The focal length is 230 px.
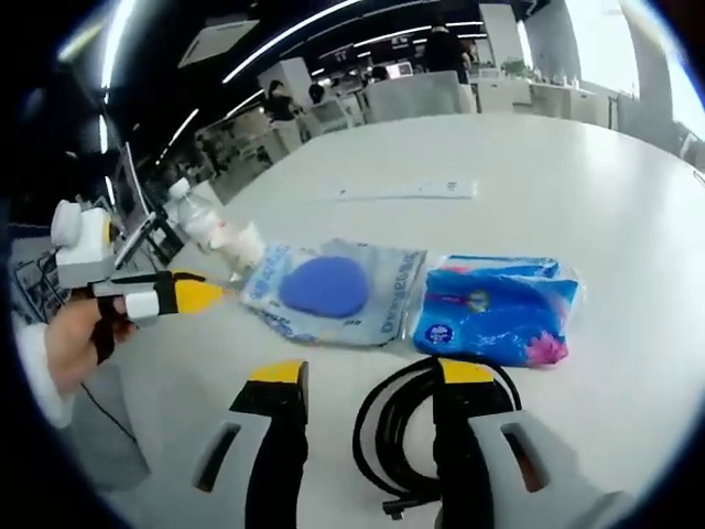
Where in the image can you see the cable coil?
[408,430]

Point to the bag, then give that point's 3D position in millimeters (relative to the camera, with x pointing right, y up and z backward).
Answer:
(386, 295), at (18, -35, -210)

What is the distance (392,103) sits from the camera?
3.005 ft

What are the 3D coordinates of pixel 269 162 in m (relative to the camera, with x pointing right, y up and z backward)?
(-1.968, 1.935, -4.190)

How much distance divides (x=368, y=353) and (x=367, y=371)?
18 mm

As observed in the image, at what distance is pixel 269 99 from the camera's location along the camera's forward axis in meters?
2.79

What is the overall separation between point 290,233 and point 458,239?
0.27 meters

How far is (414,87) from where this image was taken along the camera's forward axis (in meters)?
0.84

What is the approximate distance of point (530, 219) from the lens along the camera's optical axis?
0.772 ft

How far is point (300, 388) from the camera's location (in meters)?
0.08

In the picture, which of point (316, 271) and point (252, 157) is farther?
point (252, 157)

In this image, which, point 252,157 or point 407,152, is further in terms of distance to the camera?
point 252,157

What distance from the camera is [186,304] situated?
184 mm

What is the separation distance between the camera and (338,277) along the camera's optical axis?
0.25m

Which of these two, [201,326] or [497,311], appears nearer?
[497,311]

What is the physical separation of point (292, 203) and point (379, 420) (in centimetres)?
43.8

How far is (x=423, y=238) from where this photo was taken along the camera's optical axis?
270mm

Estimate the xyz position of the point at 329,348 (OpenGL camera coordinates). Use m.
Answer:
(-0.033, -0.084, -0.201)

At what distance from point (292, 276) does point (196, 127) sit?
571.7 centimetres
